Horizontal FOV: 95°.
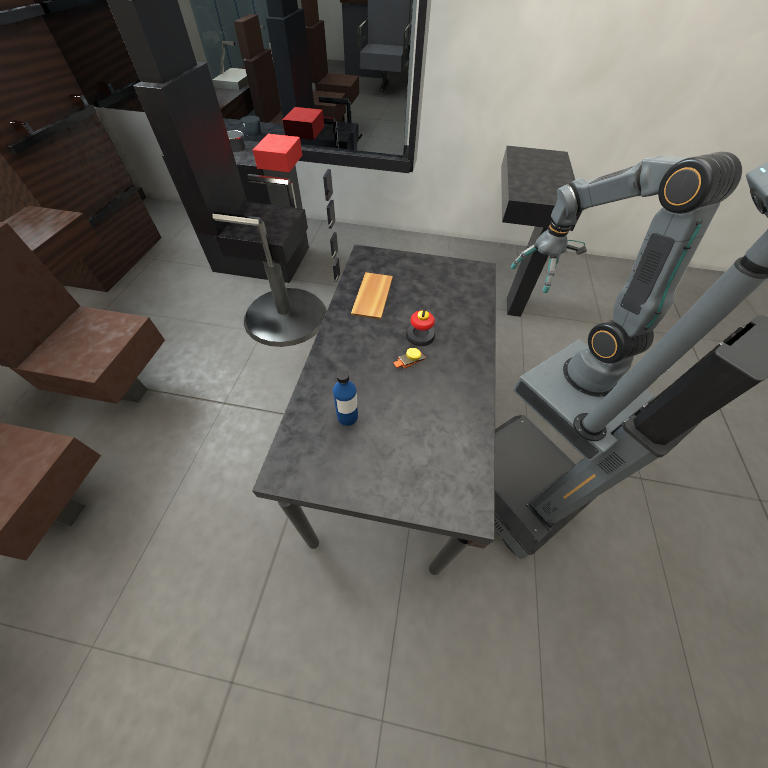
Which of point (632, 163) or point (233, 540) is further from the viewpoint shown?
point (632, 163)

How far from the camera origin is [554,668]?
1.427 m

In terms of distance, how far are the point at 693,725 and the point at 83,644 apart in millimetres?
2414

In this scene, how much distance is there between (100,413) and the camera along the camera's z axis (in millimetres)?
2061

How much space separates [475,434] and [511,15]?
2565mm

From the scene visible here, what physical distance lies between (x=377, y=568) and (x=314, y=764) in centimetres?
66.2

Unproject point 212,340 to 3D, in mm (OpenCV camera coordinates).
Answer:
(-1177, -298, 2416)

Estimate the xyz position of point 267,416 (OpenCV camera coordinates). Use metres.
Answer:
(-0.687, 0.192, 2.078)

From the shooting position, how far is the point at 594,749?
1294 millimetres

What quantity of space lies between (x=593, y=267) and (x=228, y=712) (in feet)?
12.046

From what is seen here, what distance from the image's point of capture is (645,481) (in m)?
1.902

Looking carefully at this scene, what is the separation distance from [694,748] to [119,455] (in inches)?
111.16

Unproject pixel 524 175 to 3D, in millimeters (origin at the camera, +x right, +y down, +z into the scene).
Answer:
(846, -1256, 2121)

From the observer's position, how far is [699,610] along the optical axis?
1.558 meters

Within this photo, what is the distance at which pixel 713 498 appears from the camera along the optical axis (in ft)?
6.090

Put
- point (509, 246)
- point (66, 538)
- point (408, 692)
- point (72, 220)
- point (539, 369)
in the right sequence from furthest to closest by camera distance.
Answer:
1. point (509, 246)
2. point (72, 220)
3. point (66, 538)
4. point (408, 692)
5. point (539, 369)

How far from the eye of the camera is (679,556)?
1.686m

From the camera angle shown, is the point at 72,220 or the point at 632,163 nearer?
the point at 72,220

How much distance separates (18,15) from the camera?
6.052 feet

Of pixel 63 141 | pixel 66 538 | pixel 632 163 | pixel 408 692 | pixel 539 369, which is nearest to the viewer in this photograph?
pixel 539 369

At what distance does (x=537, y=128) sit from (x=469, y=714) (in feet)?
10.968

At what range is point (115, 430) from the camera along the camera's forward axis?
1999 millimetres

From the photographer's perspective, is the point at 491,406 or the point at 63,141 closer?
the point at 491,406
